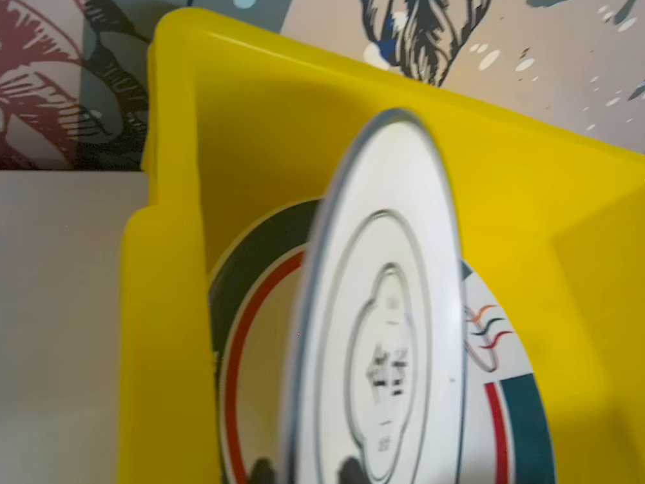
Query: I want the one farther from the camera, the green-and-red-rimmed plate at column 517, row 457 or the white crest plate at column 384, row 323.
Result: The green-and-red-rimmed plate.
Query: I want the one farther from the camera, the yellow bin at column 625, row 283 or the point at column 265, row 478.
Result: The yellow bin at column 625, row 283.
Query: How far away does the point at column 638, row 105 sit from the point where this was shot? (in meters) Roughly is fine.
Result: 0.44 m.
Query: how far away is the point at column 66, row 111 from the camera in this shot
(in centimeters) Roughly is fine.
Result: 20 cm.
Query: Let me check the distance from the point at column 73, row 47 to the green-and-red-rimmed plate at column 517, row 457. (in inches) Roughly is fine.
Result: 11 in.
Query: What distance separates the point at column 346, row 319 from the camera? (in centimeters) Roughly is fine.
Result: 13 cm.
